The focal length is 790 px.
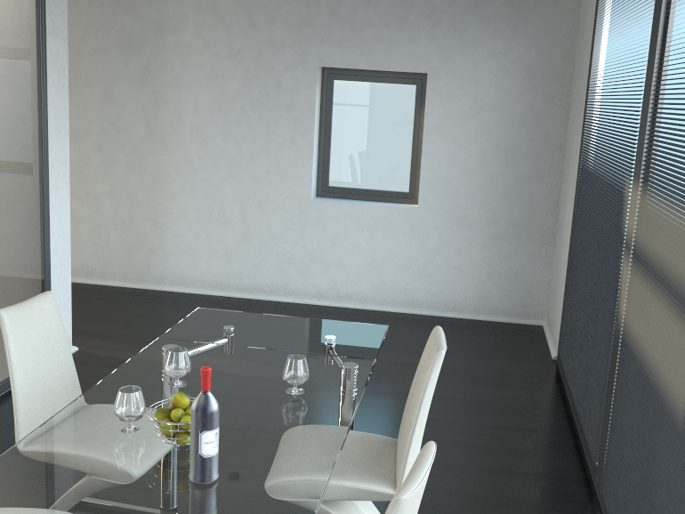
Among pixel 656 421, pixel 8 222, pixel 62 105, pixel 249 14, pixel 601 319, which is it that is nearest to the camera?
pixel 656 421

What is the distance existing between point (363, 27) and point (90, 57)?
7.64 feet

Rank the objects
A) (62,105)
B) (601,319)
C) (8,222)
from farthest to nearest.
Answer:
(62,105), (8,222), (601,319)

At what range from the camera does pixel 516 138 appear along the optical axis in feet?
20.6

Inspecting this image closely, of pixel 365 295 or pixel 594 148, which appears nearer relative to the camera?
pixel 594 148

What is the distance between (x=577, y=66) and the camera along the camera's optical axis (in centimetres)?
584

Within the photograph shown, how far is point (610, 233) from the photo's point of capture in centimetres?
390

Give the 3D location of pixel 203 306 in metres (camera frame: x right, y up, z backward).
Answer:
(-1.15, -0.41, -6.59)

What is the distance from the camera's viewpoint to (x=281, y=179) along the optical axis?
21.9ft

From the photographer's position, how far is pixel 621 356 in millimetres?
3447

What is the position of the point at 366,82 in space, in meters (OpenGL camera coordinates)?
(0.21, 1.47, -6.60)

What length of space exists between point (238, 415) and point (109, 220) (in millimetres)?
4729

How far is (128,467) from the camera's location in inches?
89.7

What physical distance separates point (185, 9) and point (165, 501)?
523 cm

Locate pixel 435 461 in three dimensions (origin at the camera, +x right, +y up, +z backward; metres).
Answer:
(0.47, -1.04, -4.01)

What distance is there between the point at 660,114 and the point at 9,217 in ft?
11.4

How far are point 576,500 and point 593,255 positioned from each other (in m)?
1.38

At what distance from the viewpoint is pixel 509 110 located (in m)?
6.24

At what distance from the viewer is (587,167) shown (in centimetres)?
488

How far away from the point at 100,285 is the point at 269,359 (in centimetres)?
427

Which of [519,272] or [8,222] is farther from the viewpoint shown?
[519,272]

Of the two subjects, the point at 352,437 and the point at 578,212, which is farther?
the point at 578,212

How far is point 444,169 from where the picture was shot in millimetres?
6422
